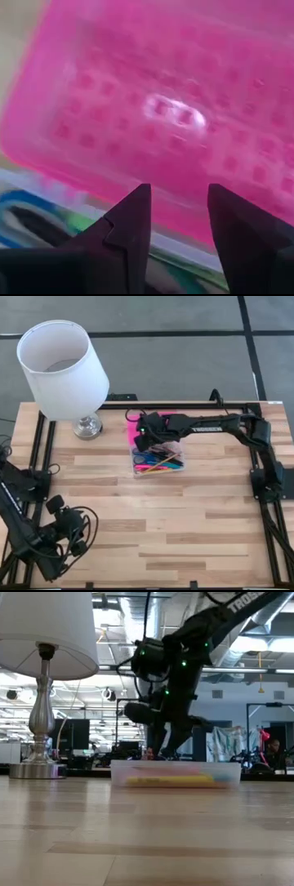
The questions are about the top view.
How far from the tips of my gripper is the lid at pixel (220, 106) (m)?
Answer: 0.081
How far to go forward till I'm level with the green pen at pixel (79, 221) (m)?
Answer: 0.038
to reach the green pen at pixel (79, 221) do the jaws go right? Reply YES or NO.
Answer: NO
